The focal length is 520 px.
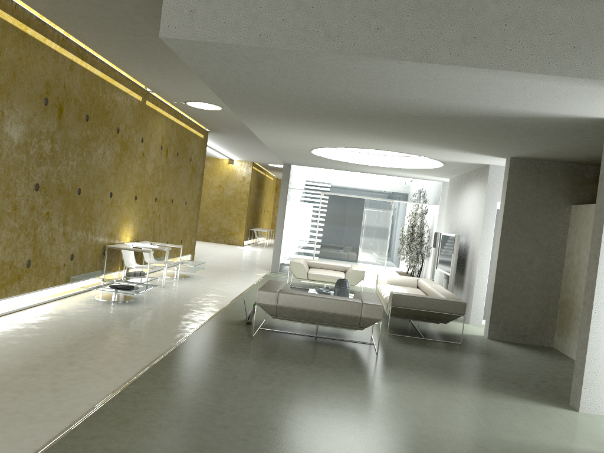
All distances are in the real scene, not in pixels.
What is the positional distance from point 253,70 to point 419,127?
2.50 metres

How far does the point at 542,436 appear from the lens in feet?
13.4

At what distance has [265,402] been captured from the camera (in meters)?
4.11

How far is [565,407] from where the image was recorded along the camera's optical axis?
16.1ft

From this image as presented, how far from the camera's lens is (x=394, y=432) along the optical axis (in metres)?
3.83

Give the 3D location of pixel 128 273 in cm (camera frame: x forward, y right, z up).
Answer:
(748, -249, -68)

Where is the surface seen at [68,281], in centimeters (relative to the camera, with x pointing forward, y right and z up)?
(710, -317, -75)

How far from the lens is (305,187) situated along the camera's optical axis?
12.9 metres

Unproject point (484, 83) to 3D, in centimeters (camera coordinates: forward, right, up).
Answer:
(414, 144, 113)

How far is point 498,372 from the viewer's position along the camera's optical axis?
231 inches

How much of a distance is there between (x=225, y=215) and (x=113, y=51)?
540 inches

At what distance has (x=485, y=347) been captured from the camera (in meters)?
7.14

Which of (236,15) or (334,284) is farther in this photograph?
(334,284)

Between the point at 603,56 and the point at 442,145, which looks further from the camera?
the point at 442,145

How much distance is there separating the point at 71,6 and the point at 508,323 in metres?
6.94

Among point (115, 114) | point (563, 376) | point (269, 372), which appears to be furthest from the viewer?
point (115, 114)

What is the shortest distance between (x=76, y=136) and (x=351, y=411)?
5.05 metres

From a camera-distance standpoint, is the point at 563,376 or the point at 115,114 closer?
the point at 563,376

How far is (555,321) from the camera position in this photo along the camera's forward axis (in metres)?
7.67

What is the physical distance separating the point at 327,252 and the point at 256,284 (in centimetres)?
287

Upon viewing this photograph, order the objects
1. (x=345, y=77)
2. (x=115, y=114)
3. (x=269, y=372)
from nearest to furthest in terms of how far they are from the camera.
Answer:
(x=345, y=77) < (x=269, y=372) < (x=115, y=114)

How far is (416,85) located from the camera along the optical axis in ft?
14.5

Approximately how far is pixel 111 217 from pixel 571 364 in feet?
22.6
